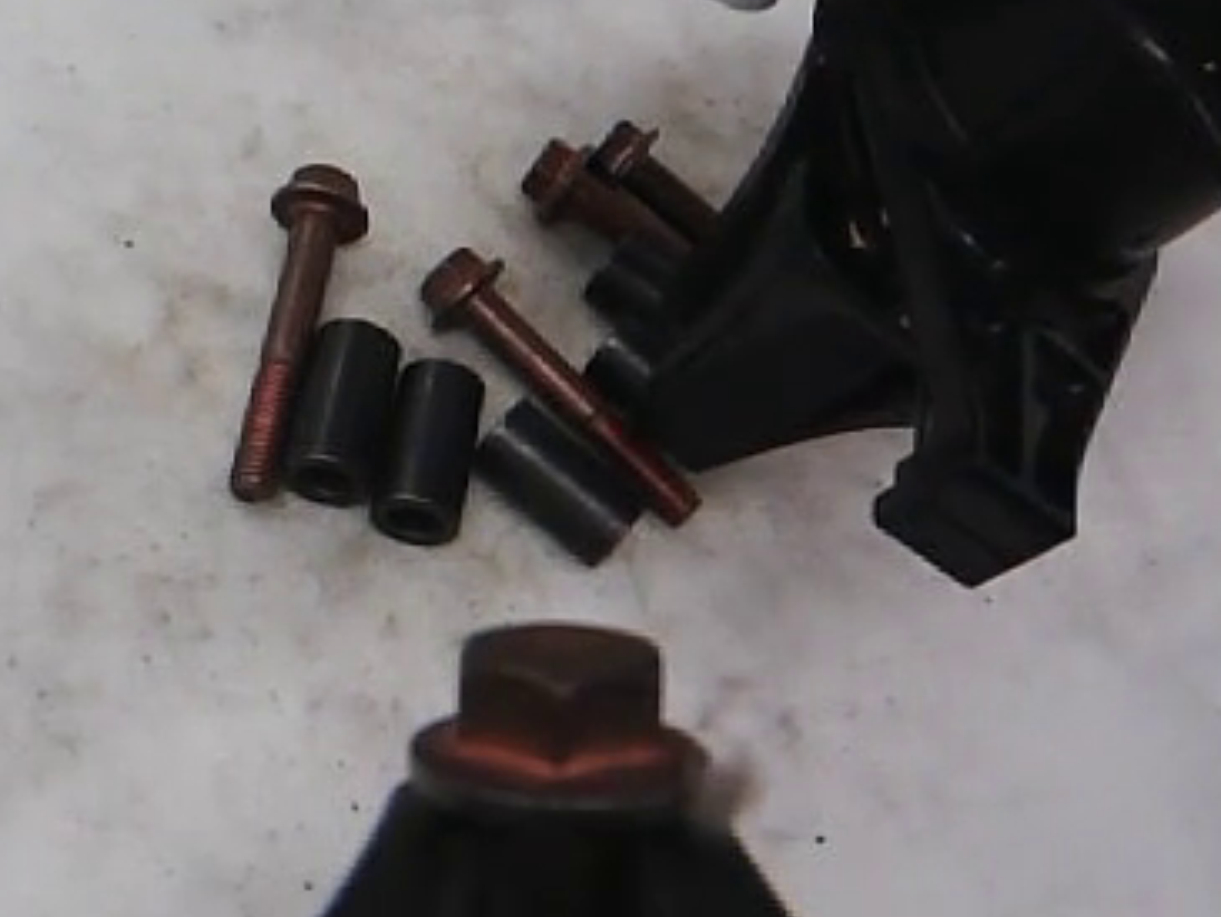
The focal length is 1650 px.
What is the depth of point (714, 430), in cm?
32.2
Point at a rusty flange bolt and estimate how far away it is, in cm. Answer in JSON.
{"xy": [556, 731], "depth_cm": 10.5}
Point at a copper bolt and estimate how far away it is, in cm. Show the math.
Position in the image: (459, 296)
Edges: (439, 266), (687, 515)
Size in pixels = sqrt((687 - 439)^2 + (515 - 266)^2) = 351 px
True size: about 7.3 cm
Depth = focal length * true size / size in pixels = 1650 * 7.3 / 351 = 34.3 cm
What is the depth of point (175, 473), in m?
0.314
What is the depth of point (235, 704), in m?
0.296
